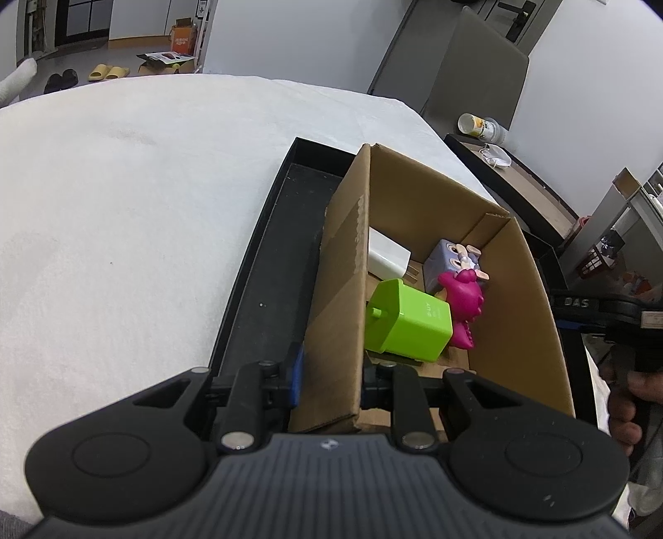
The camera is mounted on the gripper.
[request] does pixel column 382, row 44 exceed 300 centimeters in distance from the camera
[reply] no
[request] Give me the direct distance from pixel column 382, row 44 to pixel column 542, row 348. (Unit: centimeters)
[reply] 167.6 centimeters
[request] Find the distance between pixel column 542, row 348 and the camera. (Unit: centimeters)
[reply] 17.3 centimeters
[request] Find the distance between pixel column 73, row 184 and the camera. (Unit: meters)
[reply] 0.225 meters
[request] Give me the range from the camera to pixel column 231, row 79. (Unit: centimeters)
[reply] 45.4 centimeters
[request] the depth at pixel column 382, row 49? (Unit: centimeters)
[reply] 128.7 centimeters
